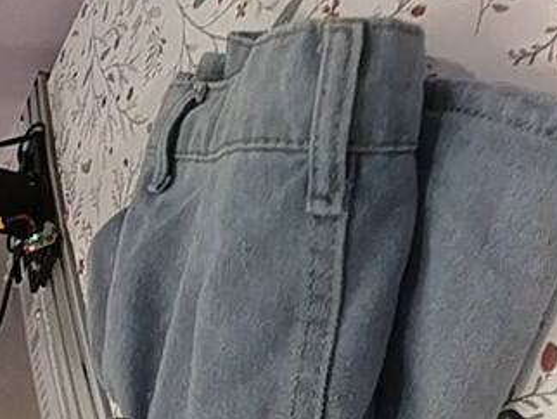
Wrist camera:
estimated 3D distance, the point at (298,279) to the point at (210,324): 4cm
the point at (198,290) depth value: 23cm
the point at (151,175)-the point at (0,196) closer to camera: The point at (151,175)
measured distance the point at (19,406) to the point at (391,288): 53cm
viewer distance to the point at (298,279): 18cm
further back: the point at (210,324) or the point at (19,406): The point at (19,406)
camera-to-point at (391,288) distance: 18cm
